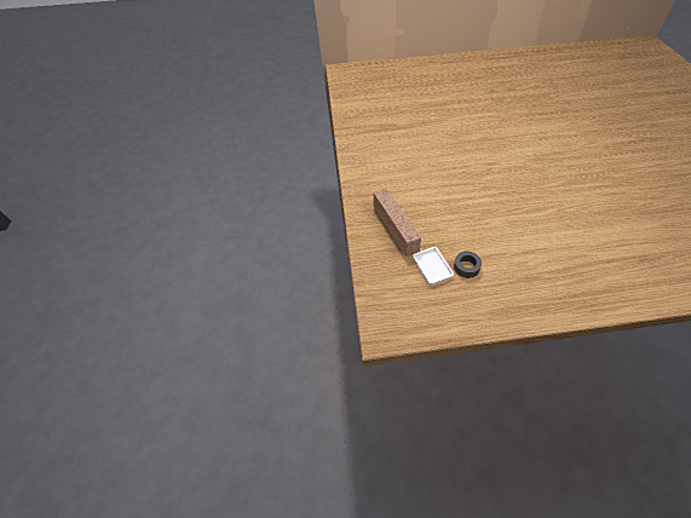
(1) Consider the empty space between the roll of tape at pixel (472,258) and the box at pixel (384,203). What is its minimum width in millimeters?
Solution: Roughly 73 millimeters.
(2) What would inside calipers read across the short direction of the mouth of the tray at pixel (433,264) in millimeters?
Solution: Roughly 48 millimeters.
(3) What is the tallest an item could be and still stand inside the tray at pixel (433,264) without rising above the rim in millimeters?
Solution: Roughly 8 millimeters.
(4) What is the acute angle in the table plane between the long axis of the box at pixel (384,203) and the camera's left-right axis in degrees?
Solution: Roughly 68 degrees.
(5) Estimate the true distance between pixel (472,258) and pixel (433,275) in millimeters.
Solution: Roughly 85 millimeters.
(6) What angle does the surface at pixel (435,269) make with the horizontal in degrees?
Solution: Roughly 0 degrees.
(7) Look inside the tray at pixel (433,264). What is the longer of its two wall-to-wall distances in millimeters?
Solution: Roughly 72 millimeters.
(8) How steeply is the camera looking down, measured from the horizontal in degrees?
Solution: Roughly 52 degrees.
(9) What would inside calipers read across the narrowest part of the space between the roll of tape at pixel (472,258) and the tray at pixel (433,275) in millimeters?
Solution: Roughly 10 millimeters.
